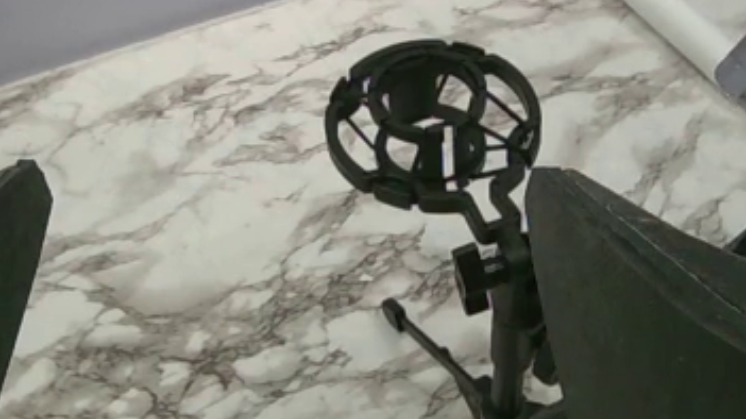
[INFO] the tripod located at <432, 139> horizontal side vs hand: Right
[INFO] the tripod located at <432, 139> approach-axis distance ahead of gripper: 11.8 cm
